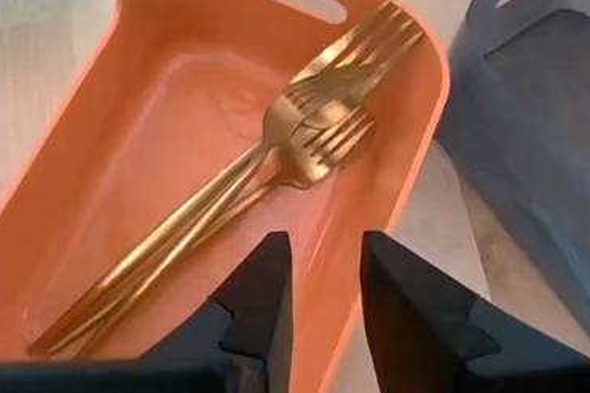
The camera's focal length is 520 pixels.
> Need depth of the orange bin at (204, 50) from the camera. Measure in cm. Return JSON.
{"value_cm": 27.4}
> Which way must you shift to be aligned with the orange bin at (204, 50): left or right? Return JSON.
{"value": "left"}
